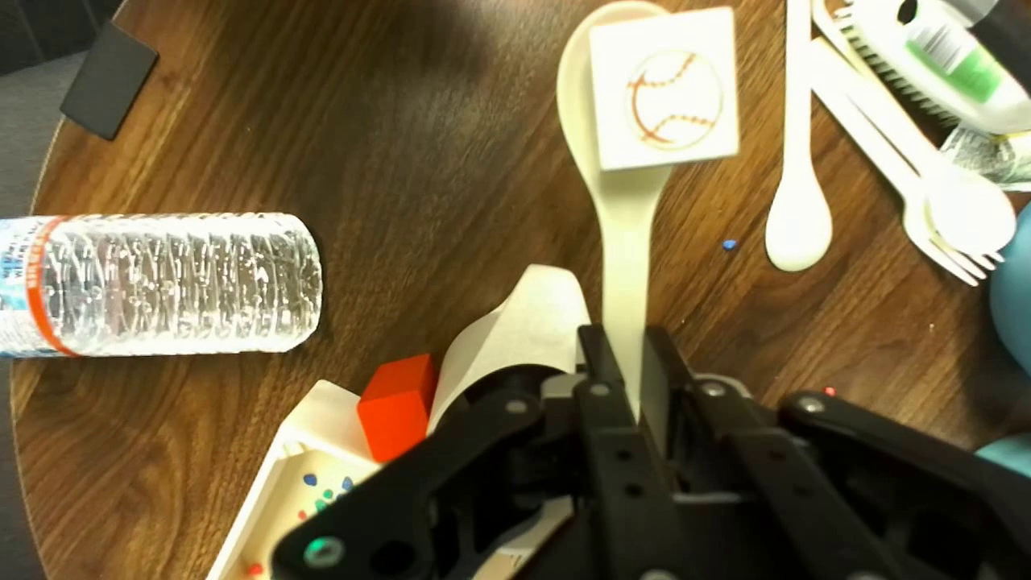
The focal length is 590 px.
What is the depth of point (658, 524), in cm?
8.1
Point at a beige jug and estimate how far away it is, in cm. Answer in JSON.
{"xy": [536, 318], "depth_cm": 23.5}
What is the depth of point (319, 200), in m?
0.304
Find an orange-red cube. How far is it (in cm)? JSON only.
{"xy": [394, 410], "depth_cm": 26.4}
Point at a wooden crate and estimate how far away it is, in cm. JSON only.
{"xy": [328, 414], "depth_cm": 28.9}
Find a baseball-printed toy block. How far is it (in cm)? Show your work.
Position in the image: (669, 89)
Endpoints: (594, 96), (735, 82)
Size in the image = sqrt((735 - 594)^2 + (96 - 82)^2) = 142 px
Actual size: about 3.0 cm
Distance from the camera = focal length * actual size / size in the image = 590 * 3.0 / 142 = 12.5 cm
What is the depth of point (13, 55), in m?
1.157
